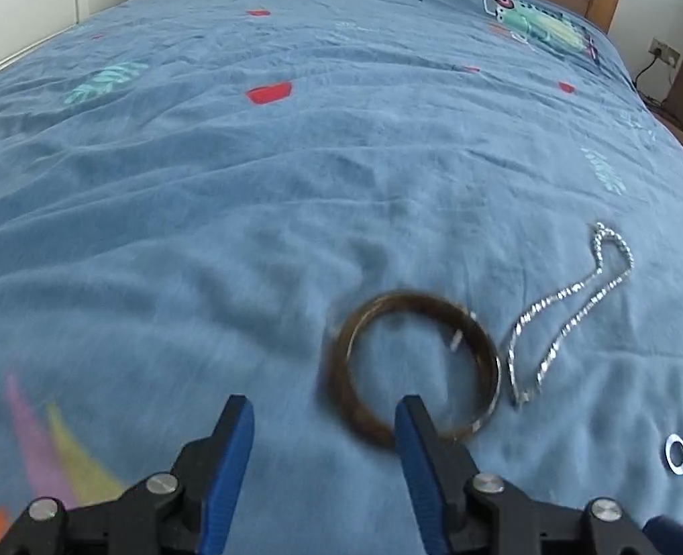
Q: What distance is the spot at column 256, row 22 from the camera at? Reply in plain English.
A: Roughly 0.514 m from the viewpoint.
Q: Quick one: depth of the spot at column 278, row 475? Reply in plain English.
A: 0.134 m.
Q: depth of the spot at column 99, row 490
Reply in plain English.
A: About 0.117 m from the camera.
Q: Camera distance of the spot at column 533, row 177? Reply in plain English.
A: 0.301 m, roughly.
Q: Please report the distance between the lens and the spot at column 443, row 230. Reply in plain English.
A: About 0.231 m.
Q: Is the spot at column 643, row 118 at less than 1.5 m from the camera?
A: Yes.
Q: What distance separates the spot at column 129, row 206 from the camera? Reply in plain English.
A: 0.205 m or so.
